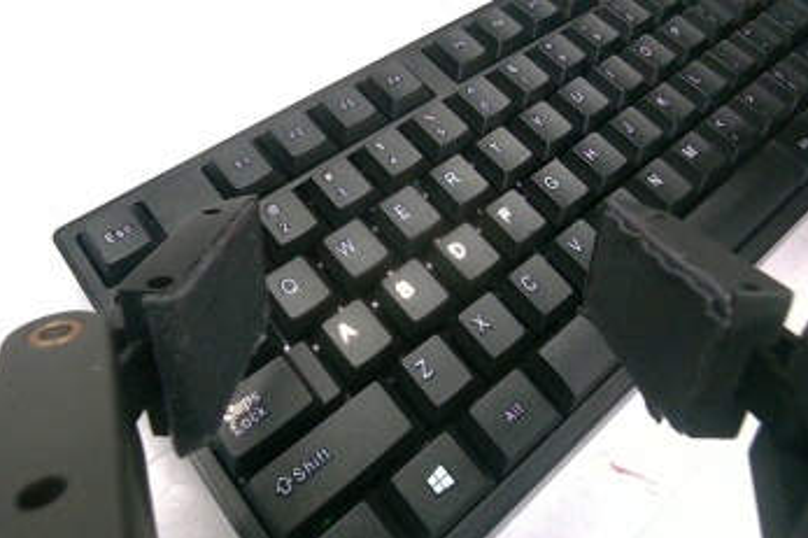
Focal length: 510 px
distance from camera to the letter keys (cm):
13
